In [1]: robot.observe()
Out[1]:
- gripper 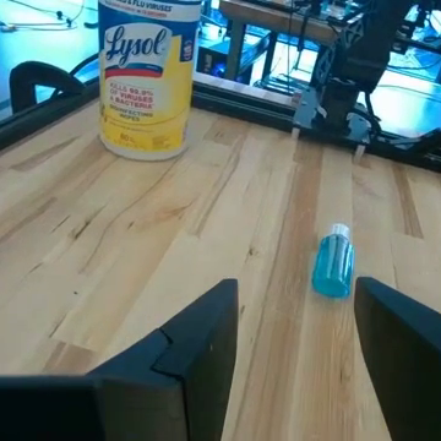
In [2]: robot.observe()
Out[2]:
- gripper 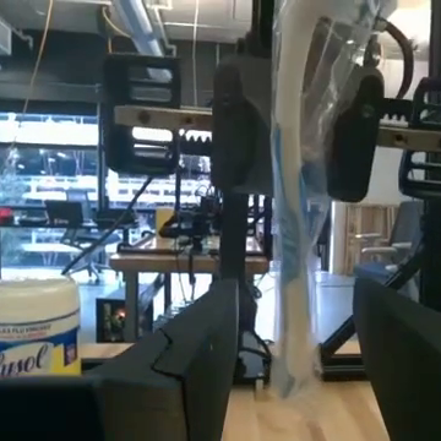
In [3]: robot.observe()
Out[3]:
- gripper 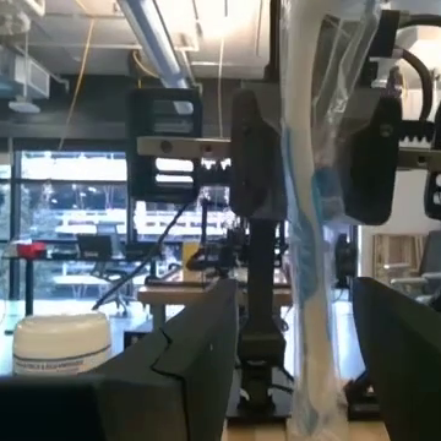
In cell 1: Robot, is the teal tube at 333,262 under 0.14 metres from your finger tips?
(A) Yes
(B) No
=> B
